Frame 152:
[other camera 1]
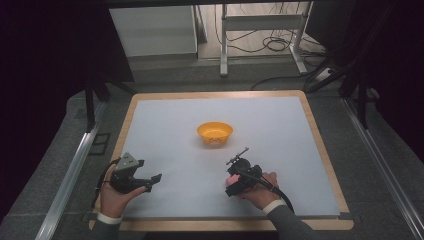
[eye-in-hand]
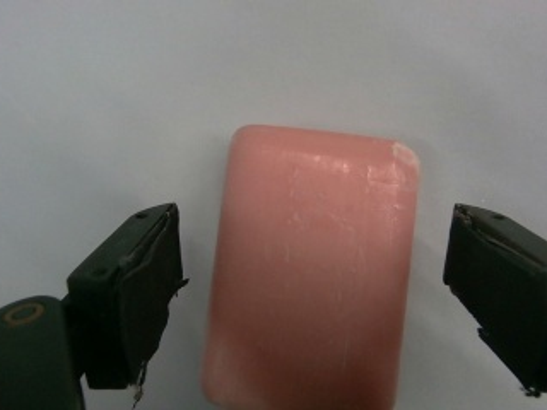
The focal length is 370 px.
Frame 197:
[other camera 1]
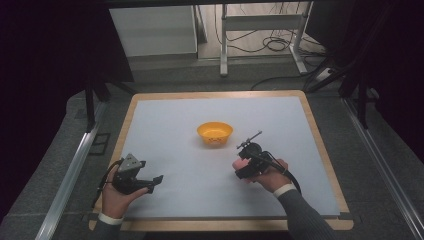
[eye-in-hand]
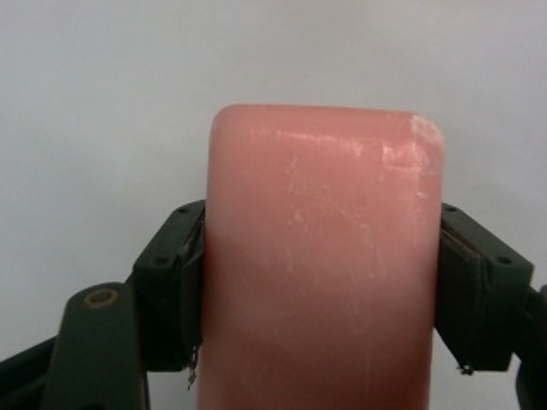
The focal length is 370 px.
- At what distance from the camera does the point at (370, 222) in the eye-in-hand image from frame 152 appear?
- roughly 93 millimeters
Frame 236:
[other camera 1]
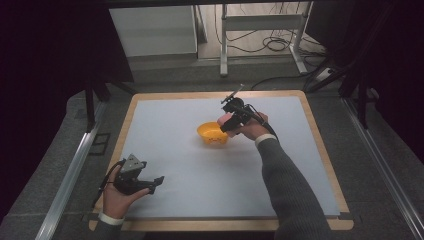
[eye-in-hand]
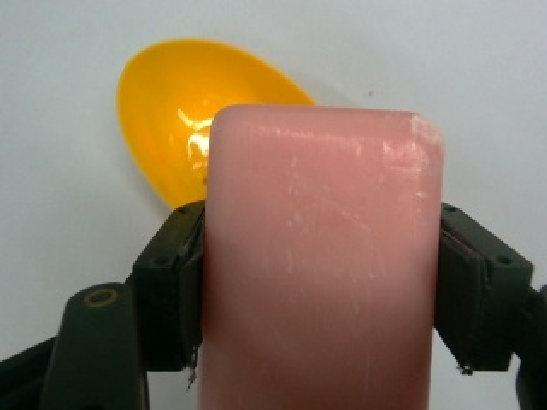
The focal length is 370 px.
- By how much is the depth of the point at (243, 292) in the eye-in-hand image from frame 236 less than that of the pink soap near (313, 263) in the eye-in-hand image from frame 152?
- 26 millimeters
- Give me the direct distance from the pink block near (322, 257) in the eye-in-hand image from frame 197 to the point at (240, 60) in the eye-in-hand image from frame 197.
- roughly 119 millimeters
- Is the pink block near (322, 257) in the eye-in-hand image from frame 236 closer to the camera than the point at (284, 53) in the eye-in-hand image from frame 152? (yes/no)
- yes
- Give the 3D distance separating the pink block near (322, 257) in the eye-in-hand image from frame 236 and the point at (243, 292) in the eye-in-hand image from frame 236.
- roughly 15 millimeters
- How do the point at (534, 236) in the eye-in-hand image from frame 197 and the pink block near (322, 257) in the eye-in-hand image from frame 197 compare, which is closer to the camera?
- the pink block near (322, 257) in the eye-in-hand image from frame 197
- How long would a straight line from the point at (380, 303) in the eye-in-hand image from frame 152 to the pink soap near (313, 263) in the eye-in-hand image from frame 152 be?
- roughly 19 millimeters
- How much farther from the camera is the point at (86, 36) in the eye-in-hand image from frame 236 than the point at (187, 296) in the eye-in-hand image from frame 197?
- 154 millimeters
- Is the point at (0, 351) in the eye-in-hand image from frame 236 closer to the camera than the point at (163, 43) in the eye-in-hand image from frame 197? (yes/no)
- no
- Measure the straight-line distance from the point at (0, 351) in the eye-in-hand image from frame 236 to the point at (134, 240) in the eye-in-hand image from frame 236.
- roughly 84 millimeters
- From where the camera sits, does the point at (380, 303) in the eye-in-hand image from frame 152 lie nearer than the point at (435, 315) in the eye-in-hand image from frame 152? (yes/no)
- yes
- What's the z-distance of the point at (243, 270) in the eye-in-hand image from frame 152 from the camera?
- roughly 92 millimeters
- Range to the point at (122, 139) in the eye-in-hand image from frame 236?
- roughly 209 millimeters
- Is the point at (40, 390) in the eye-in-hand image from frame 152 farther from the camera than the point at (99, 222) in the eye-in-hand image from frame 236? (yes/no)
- no
